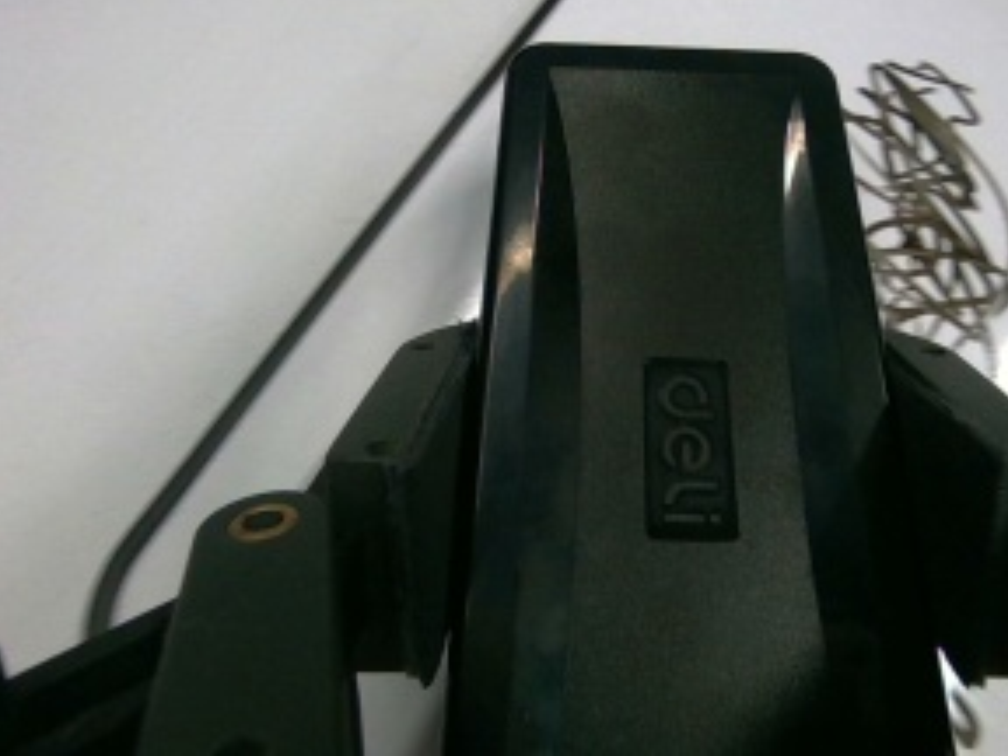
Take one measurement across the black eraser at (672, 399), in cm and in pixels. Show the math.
True size: about 4.2 cm
Edge pixels: (484, 399), (887, 399)
Size in the image = 887 - 484 = 403 px
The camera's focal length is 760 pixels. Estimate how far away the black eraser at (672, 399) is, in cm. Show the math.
Distance = focal length * true size / size in the image = 760 * 4.2 / 403 = 7.9 cm
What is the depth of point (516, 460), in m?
0.08
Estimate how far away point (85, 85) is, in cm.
15.1
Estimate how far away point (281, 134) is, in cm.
14.7
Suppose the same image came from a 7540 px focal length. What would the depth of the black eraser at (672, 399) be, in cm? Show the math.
Distance = focal length * true size / size in the image = 7540 * 4.2 / 403 = 78.6 cm
